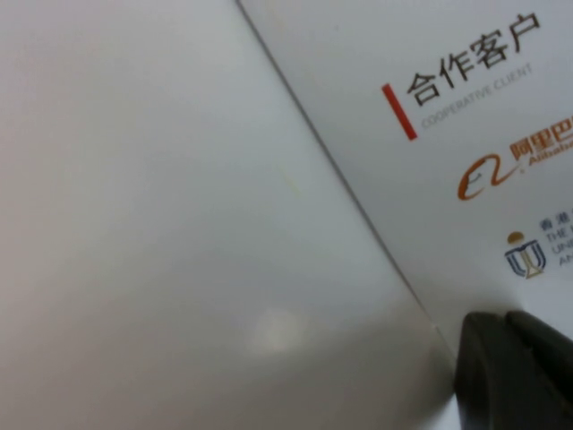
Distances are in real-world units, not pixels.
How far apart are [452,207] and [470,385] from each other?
4.1 centimetres

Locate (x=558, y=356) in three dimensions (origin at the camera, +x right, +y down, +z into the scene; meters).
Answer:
(0.046, 0.023, 0.092)

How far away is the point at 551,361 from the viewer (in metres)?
0.09

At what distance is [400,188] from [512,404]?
56 millimetres

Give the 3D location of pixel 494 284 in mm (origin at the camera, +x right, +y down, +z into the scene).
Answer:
(51, 15, 131)

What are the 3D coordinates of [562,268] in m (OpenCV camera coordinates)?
(0.066, 0.011, 0.128)

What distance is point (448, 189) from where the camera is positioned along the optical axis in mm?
124

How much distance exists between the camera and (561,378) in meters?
0.09

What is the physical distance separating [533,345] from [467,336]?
0.01 meters

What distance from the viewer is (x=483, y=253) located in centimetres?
12.8

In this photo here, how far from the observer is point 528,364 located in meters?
0.09

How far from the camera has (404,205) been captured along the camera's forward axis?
12.3cm

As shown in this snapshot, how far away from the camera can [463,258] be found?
128 mm

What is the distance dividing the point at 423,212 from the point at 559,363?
0.04 meters

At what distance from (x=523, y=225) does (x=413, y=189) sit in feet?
0.09

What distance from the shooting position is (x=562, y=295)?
0.13 m

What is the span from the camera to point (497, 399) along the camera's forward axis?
0.08 m
